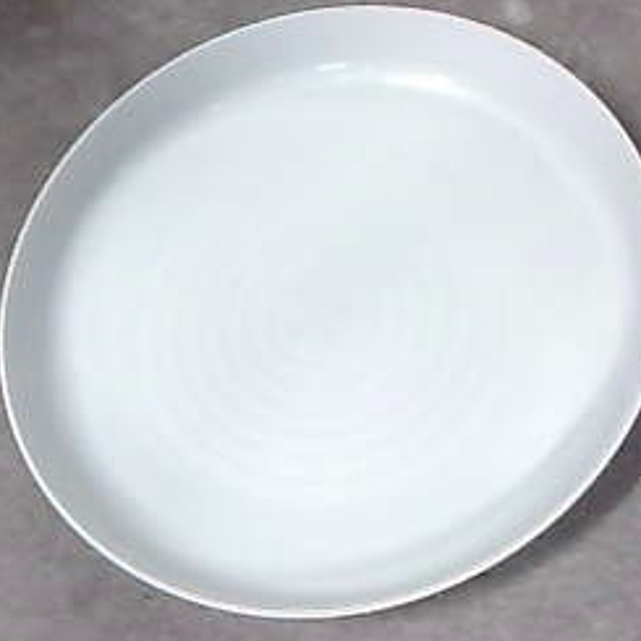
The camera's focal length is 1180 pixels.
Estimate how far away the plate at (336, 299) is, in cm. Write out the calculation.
Physical size ≈ 18.5 cm
Edges: (96, 548), (571, 73)
Apparent size = √((571 − 96)² + (548 − 73)²) = 672 px
Depth = focal length × physical size ÷ apparent size = 1180 × 18.5 ÷ 672 = 32.5 cm
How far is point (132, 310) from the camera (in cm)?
35.3
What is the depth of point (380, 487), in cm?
31.6
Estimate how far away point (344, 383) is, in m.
0.329
